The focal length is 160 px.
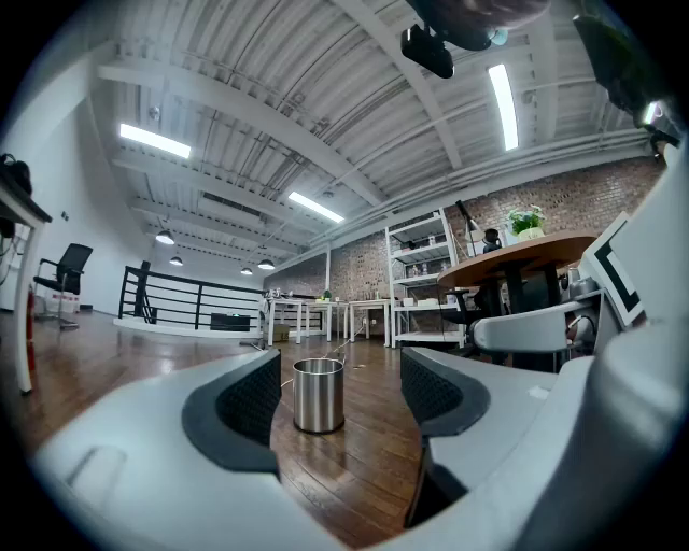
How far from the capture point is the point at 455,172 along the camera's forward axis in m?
2.121

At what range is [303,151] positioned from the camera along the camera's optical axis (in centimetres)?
193.2

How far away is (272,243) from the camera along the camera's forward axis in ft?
17.128

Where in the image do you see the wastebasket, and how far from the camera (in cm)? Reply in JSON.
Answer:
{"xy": [318, 395], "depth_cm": 57.0}

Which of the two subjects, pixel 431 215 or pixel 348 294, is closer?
pixel 431 215

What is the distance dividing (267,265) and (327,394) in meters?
4.772

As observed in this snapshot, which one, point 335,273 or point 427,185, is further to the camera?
point 335,273

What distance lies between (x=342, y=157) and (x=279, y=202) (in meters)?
1.927

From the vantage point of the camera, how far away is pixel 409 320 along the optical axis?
9.119 feet

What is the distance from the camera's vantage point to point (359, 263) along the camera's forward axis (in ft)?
12.920

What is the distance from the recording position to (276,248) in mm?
5304

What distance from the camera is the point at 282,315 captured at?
3.214 m

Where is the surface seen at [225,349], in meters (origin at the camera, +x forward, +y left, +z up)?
(1.729, 1.552, -1.025)

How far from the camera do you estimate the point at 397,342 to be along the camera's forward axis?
2529mm

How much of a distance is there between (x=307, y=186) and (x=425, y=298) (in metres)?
3.151

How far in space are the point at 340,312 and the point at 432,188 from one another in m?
3.444

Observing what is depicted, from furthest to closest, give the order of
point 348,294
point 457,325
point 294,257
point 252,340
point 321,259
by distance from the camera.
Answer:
point 294,257, point 321,259, point 348,294, point 252,340, point 457,325

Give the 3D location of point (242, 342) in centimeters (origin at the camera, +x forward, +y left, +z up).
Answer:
(221.3, 160.9, -114.0)
